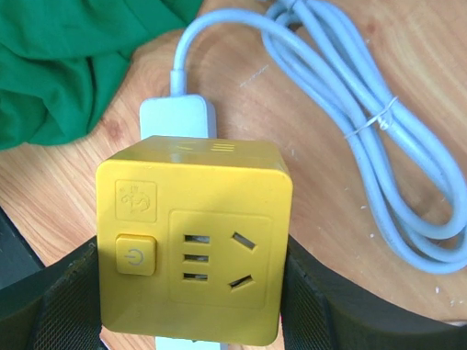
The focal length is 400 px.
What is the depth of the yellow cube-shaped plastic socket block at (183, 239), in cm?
11.9
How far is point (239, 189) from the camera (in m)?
0.112
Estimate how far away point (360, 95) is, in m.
0.209
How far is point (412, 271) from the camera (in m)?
0.236
